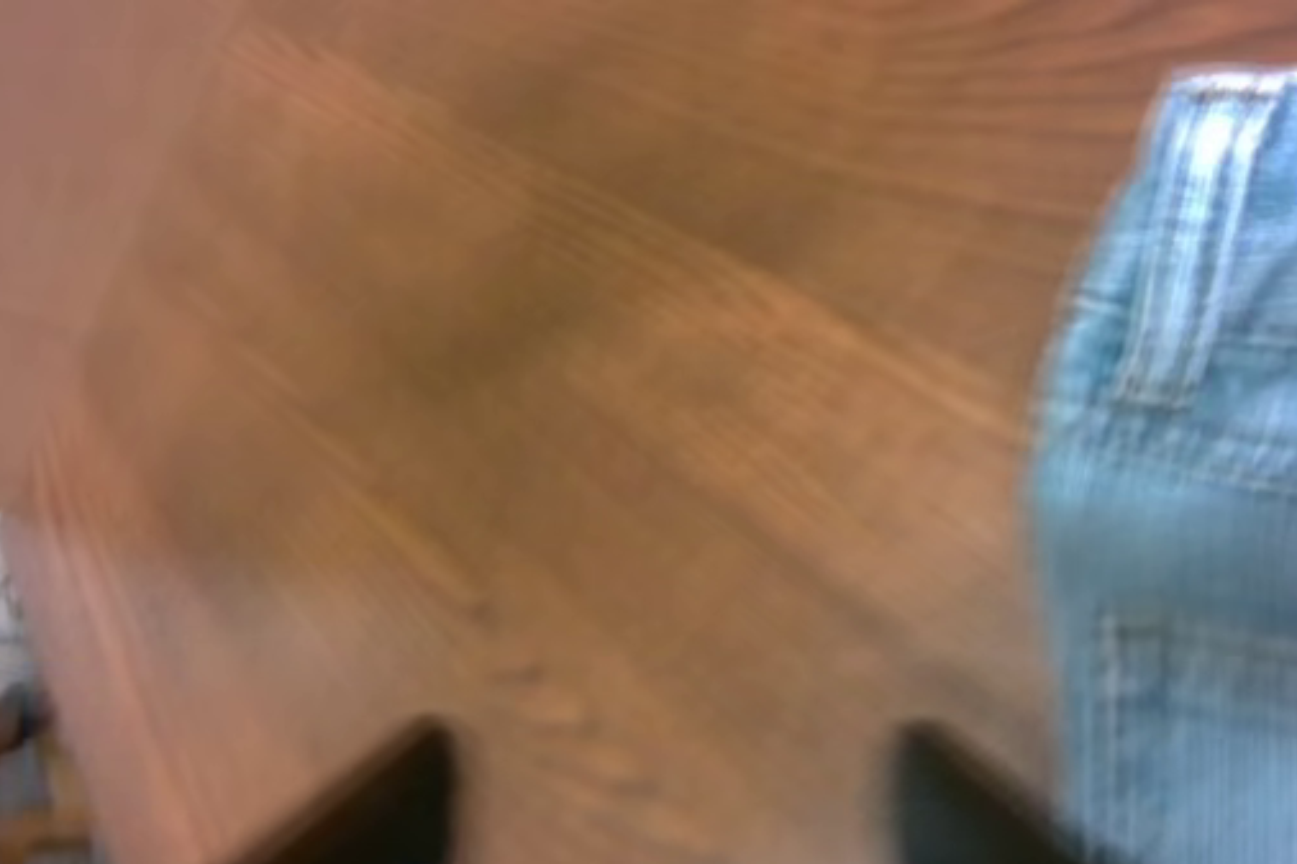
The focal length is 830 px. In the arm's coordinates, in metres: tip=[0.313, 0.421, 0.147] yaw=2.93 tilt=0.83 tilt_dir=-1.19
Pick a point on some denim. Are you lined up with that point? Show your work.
Denim: at (1262, 488)
Going straight down, the gripper lands at: (970, 701)
Offset right in the picture ≈ 0.072 m
Offset up in the picture ≈ 0.052 m
Picture right, in the arm's axes = (cos(yaw), sin(yaw)) = (cos(2.93), sin(2.93)) = (-0.978, 0.210)
Picture up, in the arm's axes = (-sin(yaw), cos(yaw)) = (-0.210, -0.978)
Move = offset right * picture right + offset up * picture up = 0.072 * (-0.978, 0.210) + 0.052 * (-0.210, -0.978) = (-0.081, -0.036) m
Target = tip + move = (0.313, 0.421) + (-0.081, -0.036) = (0.232, 0.385) m
Distance to move = sqrt((-0.081)^2 + (-0.036)^2) = 0.089 m
Lined up (within 0.02 m)? 0.089 >= 0.02, so no
